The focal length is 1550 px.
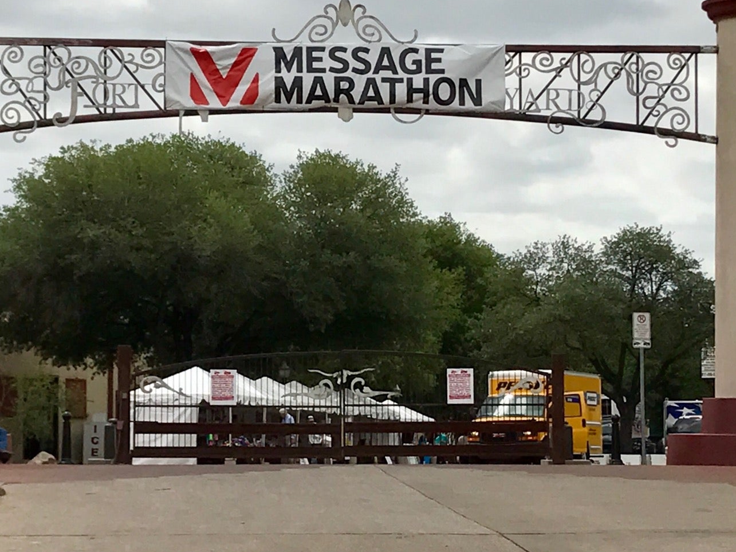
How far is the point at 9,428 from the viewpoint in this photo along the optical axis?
47551mm

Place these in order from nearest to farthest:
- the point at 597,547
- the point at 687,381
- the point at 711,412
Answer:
the point at 597,547, the point at 711,412, the point at 687,381

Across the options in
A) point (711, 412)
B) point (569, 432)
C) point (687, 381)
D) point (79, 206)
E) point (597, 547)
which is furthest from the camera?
point (687, 381)

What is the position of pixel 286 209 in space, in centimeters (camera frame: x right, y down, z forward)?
(-244, -198, 4620)

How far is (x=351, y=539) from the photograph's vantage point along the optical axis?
12.2 meters

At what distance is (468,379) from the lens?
25.4 metres

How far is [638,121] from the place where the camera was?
2351 centimetres

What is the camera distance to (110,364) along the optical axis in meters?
45.5

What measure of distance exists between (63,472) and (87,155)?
1013 inches

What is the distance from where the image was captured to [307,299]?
138ft

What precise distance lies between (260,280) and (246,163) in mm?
16082

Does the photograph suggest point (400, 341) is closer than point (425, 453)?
No

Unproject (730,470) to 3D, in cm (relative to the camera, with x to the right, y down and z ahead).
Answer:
(484, 259, 2071)

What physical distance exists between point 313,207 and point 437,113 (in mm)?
21856

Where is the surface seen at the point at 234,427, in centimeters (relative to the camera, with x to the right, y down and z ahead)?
(-199, 226, 2312)

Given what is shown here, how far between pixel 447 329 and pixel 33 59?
113 ft

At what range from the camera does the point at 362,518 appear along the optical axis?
1374 cm

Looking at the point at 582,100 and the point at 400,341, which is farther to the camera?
the point at 400,341

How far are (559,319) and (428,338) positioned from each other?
1316 cm

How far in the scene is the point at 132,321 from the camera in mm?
43753

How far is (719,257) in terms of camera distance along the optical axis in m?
23.0

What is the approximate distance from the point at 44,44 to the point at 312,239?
2122 cm

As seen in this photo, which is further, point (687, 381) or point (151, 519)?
point (687, 381)
